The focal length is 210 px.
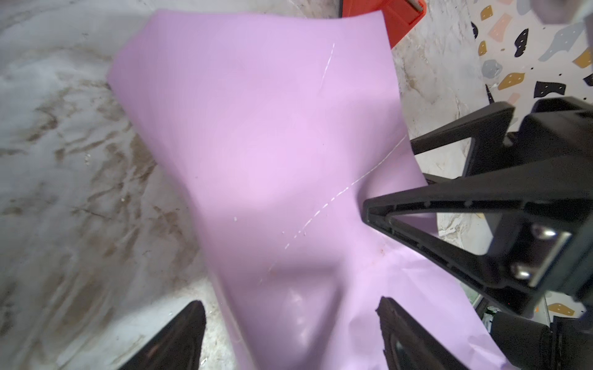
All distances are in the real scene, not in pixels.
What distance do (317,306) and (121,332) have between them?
0.118 metres

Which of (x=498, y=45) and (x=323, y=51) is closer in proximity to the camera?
(x=323, y=51)

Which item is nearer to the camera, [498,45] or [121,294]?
[121,294]

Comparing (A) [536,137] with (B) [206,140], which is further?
(A) [536,137]

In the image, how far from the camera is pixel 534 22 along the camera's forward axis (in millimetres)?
406

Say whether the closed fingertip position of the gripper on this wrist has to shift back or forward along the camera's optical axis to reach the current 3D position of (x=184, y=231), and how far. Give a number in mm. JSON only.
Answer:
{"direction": "forward", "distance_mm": 48}

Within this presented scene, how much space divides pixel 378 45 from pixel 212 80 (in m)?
0.097

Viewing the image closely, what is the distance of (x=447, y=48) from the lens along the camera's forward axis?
0.360 meters

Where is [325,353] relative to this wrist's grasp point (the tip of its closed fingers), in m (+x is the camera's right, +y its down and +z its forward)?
(0.016, 0.020, 0.005)

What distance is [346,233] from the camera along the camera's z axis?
11.1 centimetres

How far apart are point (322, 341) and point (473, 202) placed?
89 millimetres

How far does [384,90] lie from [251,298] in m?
0.126

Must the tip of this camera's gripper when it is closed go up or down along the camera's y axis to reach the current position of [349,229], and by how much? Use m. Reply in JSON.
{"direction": "up", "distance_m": 0.034}

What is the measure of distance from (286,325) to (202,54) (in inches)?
4.26

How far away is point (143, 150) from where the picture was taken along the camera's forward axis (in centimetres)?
13.5

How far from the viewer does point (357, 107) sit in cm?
11.3

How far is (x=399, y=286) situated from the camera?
0.129 meters

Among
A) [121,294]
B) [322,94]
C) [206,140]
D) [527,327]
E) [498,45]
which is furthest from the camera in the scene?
[498,45]

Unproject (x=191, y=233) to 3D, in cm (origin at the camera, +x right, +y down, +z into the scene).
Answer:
(-7.0, 2.4, 14.4)

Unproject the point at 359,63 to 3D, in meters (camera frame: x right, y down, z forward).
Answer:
(0.037, -0.068, 0.113)

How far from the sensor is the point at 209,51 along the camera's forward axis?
7.7cm

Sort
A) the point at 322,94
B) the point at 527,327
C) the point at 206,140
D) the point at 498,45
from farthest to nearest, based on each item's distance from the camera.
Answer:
the point at 498,45
the point at 527,327
the point at 322,94
the point at 206,140

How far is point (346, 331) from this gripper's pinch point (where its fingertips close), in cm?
3.4

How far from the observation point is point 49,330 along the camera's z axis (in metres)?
0.108

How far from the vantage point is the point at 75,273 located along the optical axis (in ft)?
0.376

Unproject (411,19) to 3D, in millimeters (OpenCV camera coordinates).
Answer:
(114, -158, 199)

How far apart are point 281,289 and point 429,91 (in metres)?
0.364
